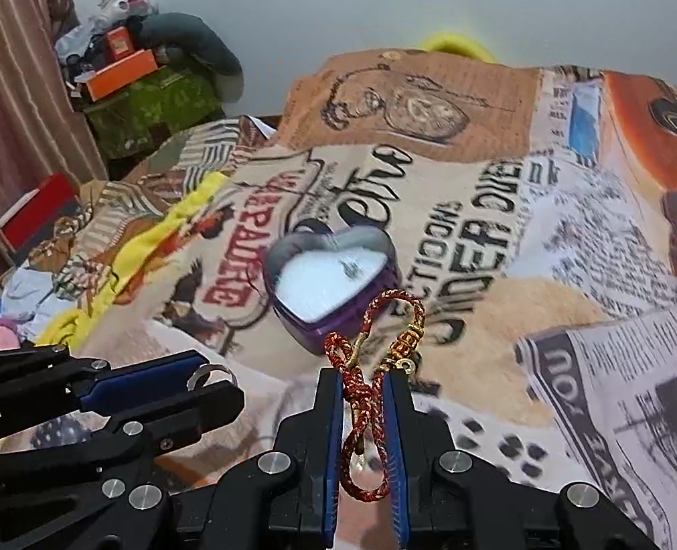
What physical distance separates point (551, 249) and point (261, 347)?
227 mm

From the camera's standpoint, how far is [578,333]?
22.0 cm

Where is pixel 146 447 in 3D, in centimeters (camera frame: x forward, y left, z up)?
(10.7, 5.8, -5.1)

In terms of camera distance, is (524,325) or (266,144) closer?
(524,325)

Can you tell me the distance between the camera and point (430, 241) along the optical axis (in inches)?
13.01

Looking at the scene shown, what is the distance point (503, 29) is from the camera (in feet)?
3.604

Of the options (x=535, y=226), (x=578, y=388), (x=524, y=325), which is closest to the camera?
(x=578, y=388)

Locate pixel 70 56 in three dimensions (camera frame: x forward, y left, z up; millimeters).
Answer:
(1341, 1179, 952)

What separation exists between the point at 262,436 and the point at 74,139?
6.065 ft

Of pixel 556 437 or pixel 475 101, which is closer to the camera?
pixel 556 437

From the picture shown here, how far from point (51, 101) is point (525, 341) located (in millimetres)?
1966

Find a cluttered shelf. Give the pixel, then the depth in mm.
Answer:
[135, 72], 1281 mm

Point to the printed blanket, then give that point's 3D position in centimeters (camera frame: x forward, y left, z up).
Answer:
[669, 374], at (19.8, -21.3, -6.4)

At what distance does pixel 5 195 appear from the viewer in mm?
1308

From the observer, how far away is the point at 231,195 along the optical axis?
1.471ft

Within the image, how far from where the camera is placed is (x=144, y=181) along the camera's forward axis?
104.9cm

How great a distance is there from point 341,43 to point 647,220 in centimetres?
135.6

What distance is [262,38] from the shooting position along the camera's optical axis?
146.1cm

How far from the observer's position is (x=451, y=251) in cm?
32.2
